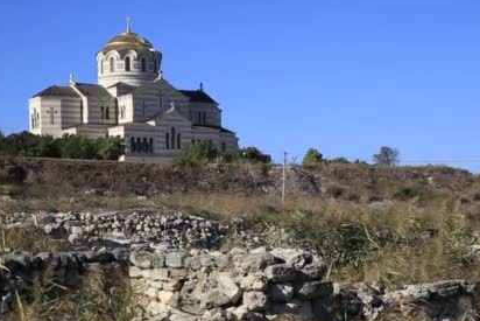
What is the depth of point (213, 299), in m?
7.930
